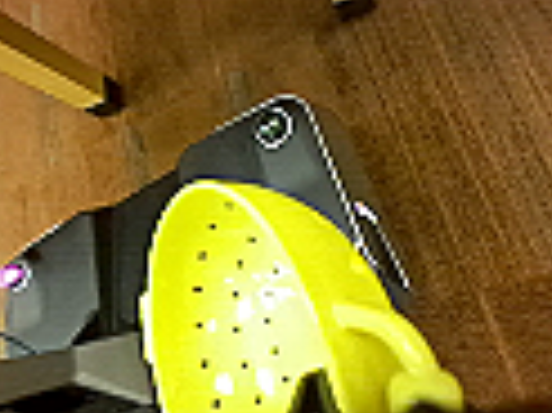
Which lies at the greater depth: the yellow bowl at (x=249, y=311) or the spot at (x=56, y=168)? Reply in plain English.
That's the spot at (x=56, y=168).
Give me the depth of the spot at (x=235, y=141). Measure in centimetres. Reply in plain English.
The camera is 59 centimetres from the spot at (x=235, y=141).
I'd like to know the distance between the spot at (x=504, y=20) and the yellow bowl at (x=249, y=311). Measure in centimetres. Reply in plain English.
approx 78 centimetres
Would you say the spot at (x=280, y=51) or the spot at (x=504, y=20) is farther from the camera? Reply in plain English.
The spot at (x=280, y=51) sits farther back.
Estimate the camera's range to the spot at (x=388, y=338). Measure in centimetres. Reply in plain English.
I'd estimate 11 centimetres.
